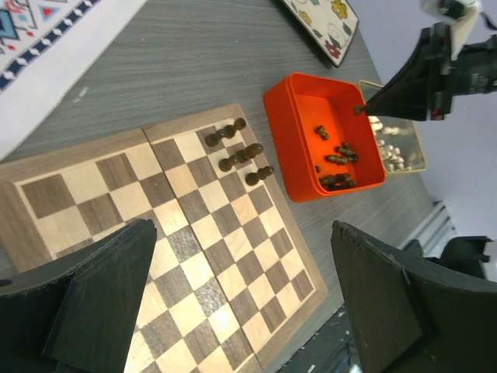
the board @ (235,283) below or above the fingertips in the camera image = below
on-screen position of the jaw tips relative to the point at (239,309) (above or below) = above
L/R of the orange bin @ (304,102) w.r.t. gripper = right
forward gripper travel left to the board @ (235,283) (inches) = 2
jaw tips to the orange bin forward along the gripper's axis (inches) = 14
